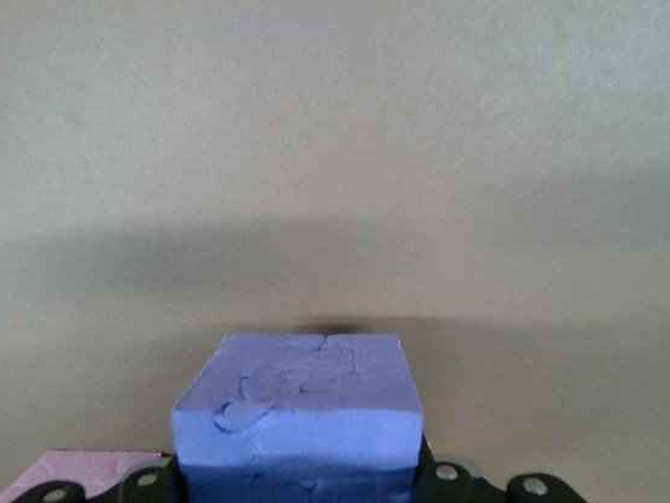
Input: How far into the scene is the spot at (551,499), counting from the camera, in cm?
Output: 9.9 centimeters
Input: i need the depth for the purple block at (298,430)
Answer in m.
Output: 0.113 meters
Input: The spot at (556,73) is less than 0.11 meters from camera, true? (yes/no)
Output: No
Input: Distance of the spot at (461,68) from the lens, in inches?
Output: 6.9 inches
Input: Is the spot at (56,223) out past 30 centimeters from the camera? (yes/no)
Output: No
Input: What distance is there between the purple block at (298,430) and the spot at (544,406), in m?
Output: 0.131 meters
